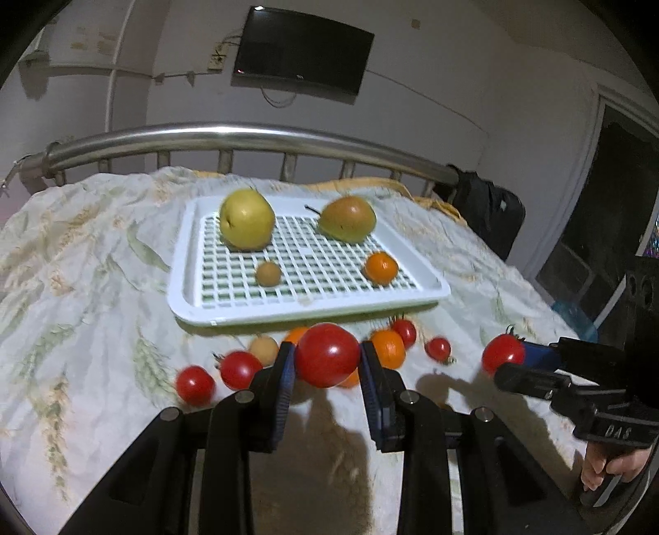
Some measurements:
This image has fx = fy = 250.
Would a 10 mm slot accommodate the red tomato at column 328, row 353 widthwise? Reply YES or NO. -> NO
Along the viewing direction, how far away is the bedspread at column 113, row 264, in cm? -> About 21.9 cm.
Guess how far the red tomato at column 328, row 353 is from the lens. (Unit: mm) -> Approximately 105 mm.
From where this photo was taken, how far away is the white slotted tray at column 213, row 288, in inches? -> It's 9.3 in away.
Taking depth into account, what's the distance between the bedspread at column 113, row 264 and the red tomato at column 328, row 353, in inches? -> roughly 11.0 in
